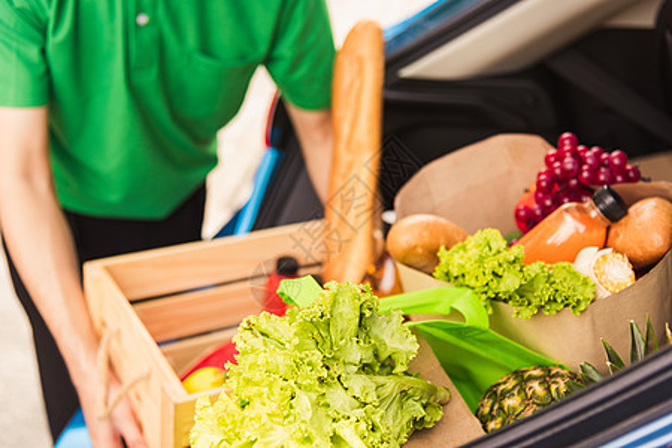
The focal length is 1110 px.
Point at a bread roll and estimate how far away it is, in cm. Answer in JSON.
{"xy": [356, 156], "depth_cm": 175.1}
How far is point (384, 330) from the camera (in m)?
1.334
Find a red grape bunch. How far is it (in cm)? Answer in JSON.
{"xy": [571, 178], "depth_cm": 166.8}
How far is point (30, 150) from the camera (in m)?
1.716
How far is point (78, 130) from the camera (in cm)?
192.8
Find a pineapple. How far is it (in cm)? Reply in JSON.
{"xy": [524, 394], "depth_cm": 138.9}
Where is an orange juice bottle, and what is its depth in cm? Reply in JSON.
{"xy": [574, 227], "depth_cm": 153.6}
